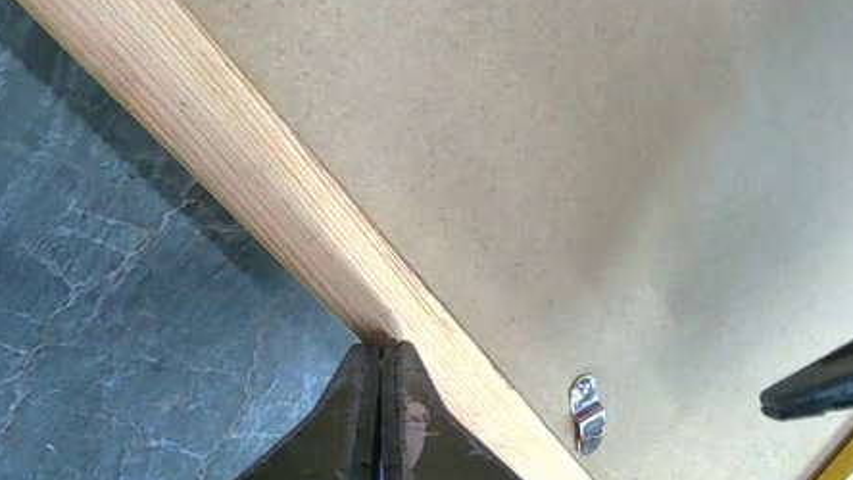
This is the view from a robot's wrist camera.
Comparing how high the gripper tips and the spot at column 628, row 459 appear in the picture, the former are higher.
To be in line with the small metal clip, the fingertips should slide 4.9 cm right.
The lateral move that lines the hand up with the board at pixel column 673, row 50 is 6.0 cm right.
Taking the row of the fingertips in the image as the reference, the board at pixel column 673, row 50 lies above it.
